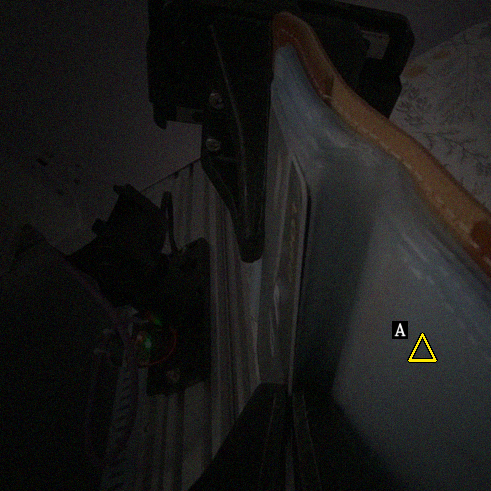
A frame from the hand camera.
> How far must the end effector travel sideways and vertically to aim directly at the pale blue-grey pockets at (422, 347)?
Needs 18 millimetres to the right and 33 millimetres up to point at the pale blue-grey pockets at (422, 347).
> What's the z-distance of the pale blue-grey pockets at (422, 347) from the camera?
It's roughly 61 millimetres from the lens.
